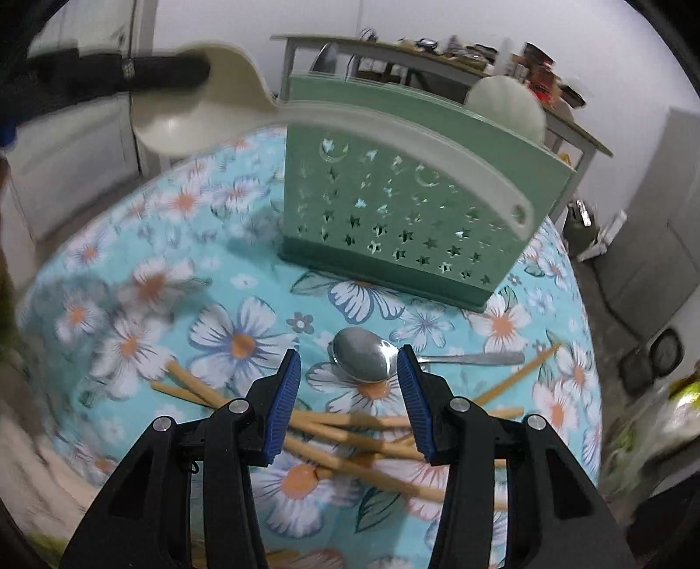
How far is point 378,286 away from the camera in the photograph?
20.5 cm

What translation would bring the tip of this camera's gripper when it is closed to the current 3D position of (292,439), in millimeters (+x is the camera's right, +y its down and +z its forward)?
(-29, 40, -8)

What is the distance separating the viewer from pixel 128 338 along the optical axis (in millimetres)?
135

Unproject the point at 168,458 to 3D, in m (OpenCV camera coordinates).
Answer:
(-0.049, 0.047, 0.051)

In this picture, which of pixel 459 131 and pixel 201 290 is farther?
pixel 201 290

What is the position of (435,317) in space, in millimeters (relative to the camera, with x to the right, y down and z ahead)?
(67, 21, 196)

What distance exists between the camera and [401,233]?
181mm

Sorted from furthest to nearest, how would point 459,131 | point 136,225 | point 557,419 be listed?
point 136,225
point 557,419
point 459,131

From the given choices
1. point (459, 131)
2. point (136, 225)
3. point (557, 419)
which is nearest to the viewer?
point (459, 131)

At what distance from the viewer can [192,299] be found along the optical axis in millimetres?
166

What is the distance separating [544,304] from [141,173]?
72.19 inches

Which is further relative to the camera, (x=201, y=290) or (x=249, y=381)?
(x=201, y=290)

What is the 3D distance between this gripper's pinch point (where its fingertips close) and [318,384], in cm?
3.1

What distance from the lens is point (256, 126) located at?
3.39 inches

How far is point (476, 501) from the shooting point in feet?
0.134

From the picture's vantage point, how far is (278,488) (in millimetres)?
105

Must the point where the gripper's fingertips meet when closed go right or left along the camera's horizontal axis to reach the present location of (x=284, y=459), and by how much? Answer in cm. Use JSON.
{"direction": "left", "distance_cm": 3.3}

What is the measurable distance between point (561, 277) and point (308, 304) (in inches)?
12.32

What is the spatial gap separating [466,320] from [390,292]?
0.217 ft

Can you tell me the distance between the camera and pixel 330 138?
141 mm

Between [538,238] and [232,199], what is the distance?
40.2 centimetres

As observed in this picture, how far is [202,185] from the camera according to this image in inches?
10.10

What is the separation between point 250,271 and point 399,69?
1961mm

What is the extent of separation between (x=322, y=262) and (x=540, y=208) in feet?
0.545

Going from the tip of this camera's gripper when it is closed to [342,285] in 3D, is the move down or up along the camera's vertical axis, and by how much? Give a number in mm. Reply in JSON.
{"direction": "up", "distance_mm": 39}

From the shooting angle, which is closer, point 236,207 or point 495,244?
point 495,244

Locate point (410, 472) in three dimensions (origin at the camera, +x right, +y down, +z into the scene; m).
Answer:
(0.035, 0.101, 0.120)
